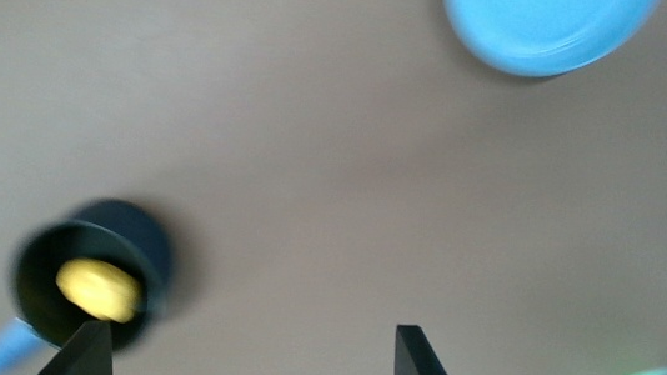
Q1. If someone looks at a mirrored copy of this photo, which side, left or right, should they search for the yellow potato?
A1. right

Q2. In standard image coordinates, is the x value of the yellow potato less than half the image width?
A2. yes

